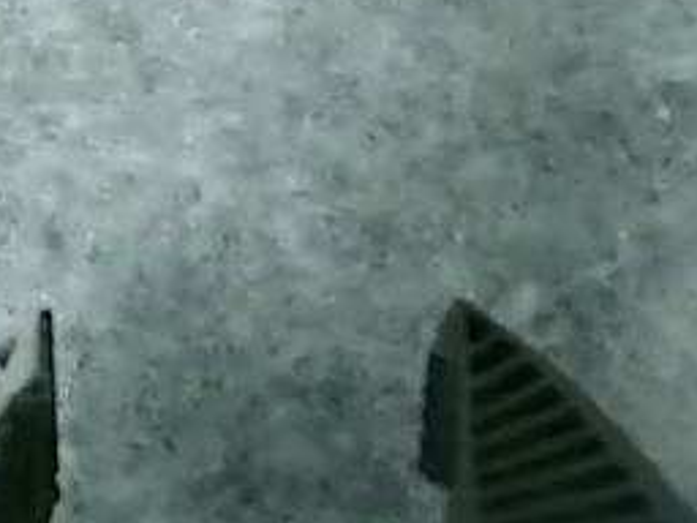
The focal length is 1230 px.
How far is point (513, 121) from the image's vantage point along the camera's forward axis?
6.63 inches

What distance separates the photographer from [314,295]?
16.1 cm

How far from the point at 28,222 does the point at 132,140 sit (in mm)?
18

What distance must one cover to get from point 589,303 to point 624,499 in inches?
2.54

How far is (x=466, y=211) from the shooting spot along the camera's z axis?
0.165m

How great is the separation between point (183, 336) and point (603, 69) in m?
0.067

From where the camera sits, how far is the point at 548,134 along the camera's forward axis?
0.553 feet

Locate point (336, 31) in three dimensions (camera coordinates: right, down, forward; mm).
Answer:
(-1, -32, 168)

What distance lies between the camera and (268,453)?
0.156 metres

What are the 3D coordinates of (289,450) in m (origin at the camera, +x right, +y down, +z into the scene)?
(-0.007, 0.023, 0.156)

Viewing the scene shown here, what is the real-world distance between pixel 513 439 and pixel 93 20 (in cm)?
8.7

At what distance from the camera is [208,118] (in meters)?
0.163

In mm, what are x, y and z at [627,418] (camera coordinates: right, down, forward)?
(34, 19, 162)

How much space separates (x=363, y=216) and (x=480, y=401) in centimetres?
5.2

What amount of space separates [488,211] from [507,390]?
5.3cm

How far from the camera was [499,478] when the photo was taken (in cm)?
10.5

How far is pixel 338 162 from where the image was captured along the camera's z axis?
0.540 ft

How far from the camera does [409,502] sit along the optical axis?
157mm
